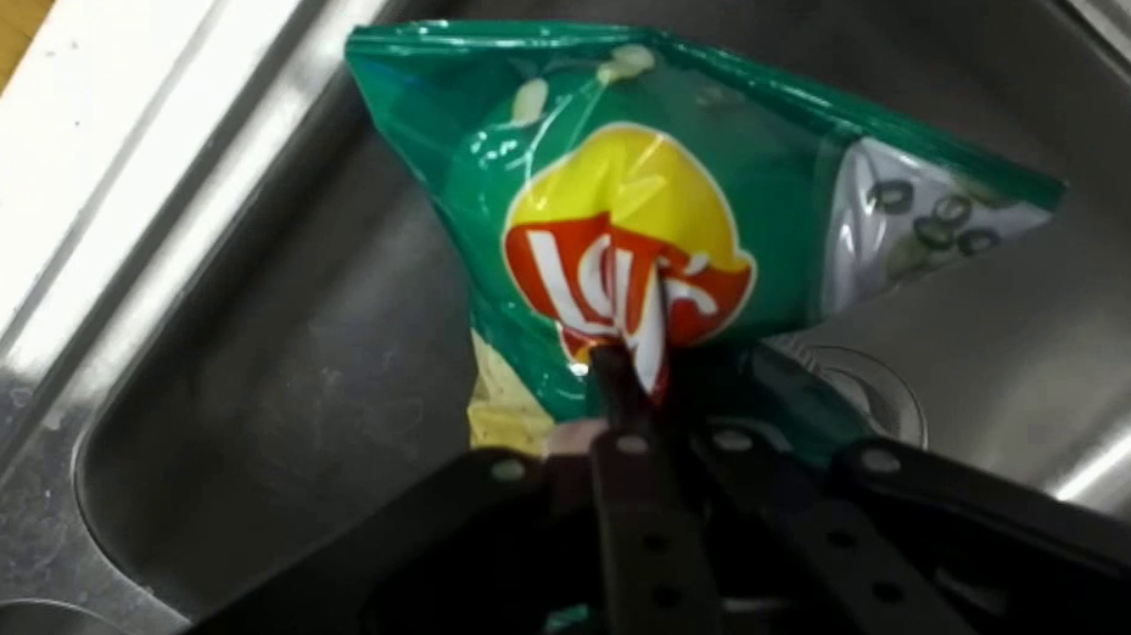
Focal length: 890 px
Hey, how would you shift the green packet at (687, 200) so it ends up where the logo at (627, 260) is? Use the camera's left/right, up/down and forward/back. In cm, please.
left: 0.9 cm / down: 0.9 cm / forward: 0.3 cm

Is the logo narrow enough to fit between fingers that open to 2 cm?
no

